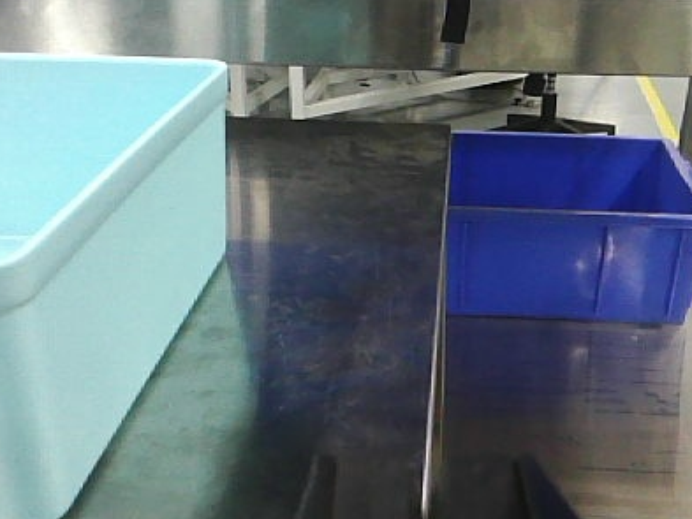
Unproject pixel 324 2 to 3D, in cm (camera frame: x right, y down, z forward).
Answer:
(-1.5, -18.7, 64.3)

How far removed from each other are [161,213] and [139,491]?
11.5cm

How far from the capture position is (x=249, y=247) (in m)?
0.489

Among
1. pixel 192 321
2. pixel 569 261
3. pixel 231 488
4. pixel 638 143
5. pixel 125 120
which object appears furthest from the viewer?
pixel 638 143

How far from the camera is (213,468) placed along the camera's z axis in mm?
315

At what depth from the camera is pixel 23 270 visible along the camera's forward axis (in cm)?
25.5

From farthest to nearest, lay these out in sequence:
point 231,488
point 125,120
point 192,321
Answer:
point 125,120
point 192,321
point 231,488

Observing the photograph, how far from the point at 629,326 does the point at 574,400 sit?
21.4cm

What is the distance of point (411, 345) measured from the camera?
15.40 inches

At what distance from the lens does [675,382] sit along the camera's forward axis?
1.084 meters

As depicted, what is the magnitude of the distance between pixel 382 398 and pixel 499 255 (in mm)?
883

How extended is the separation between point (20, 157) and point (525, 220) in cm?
82.3

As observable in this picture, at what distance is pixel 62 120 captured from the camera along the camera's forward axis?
0.463 meters

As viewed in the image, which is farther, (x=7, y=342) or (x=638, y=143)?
(x=638, y=143)

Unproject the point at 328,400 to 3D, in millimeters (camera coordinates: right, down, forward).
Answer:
(-7, 57, 352)

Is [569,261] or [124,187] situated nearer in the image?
[124,187]

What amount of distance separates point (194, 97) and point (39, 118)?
11.2 centimetres

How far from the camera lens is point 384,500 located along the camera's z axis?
0.099 m

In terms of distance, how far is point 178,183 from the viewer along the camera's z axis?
38.6 centimetres

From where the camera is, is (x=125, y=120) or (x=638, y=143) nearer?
(x=125, y=120)

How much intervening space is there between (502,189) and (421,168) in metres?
0.860

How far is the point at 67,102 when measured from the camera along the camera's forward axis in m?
0.459

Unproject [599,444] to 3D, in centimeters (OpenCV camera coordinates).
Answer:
(29.0, 21.3, 97.9)
